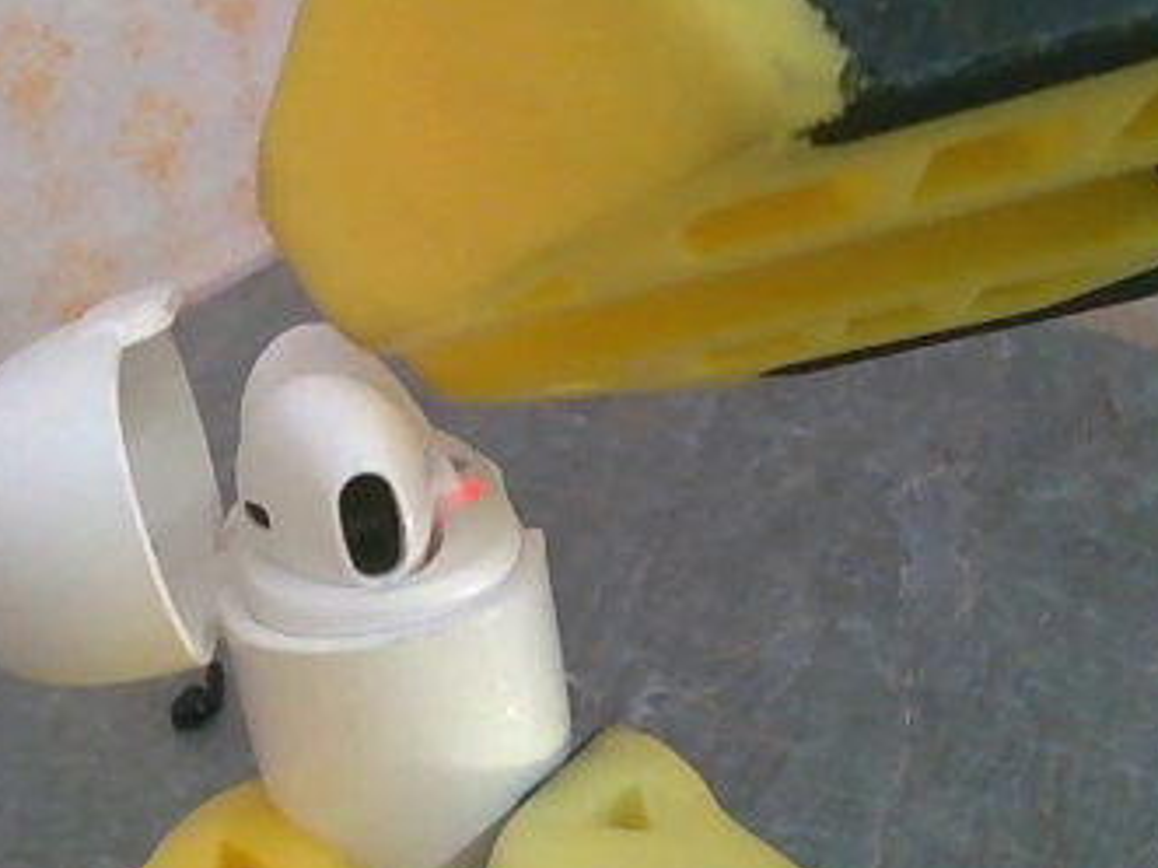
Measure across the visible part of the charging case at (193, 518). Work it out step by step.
Actual size ≈ 4.0 cm
Opposite edges: (0, 367), (533, 783)
Size in pixels = √((533 − 0)² + (783 − 367)²) = 676 px
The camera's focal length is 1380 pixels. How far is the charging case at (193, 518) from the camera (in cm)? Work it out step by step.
Depth = focal length × actual size / size in pixels = 1380 × 4.0 / 676 = 8.2 cm
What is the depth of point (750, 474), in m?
0.616
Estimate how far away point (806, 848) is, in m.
0.442
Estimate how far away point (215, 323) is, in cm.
76.5
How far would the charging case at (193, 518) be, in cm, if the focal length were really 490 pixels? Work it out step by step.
Depth = focal length × actual size / size in pixels = 490 × 4.0 / 676 = 2.9 cm
